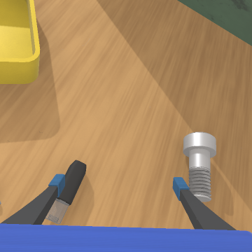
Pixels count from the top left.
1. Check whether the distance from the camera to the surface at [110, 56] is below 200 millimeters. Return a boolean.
False
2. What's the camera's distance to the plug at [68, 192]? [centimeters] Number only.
17.3
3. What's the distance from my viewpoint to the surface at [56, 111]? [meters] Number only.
0.212
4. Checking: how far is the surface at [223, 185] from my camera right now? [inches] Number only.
9.7
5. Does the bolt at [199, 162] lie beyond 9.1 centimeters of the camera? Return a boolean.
True
